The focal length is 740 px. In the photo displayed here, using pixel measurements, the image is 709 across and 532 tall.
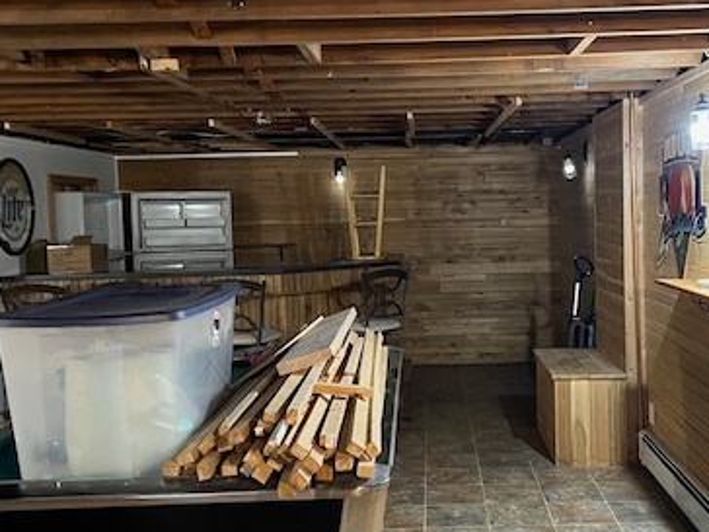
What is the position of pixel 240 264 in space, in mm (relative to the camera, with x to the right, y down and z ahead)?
(-1272, -19, 8700)

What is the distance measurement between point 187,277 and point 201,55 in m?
3.16

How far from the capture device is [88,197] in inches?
294

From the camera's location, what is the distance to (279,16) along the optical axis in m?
2.66

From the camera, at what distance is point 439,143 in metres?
8.06

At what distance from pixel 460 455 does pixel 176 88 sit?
2963 mm

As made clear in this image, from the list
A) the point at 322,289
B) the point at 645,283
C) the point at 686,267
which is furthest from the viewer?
the point at 322,289

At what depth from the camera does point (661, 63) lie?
11.5 feet

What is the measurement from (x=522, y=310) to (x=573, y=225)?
156cm

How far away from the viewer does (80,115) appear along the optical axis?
17.3 ft

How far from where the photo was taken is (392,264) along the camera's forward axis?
676 centimetres

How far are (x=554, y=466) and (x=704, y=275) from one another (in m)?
1.80

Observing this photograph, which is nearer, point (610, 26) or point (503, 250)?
point (610, 26)

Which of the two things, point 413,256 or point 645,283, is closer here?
point 645,283

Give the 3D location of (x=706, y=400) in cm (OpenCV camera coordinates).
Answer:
(178, 68, 354)

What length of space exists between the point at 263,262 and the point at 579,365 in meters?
4.57

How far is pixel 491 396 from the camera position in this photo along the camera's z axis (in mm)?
6689

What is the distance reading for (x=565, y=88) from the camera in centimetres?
432

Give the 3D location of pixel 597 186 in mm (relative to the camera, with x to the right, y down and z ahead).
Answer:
(1914, -631, 5648)

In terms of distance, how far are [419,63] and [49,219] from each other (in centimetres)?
476

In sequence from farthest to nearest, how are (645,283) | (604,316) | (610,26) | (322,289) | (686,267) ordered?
(322,289) > (604,316) > (645,283) > (686,267) > (610,26)

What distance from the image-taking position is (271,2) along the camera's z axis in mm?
2646

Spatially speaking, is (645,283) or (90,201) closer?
(645,283)
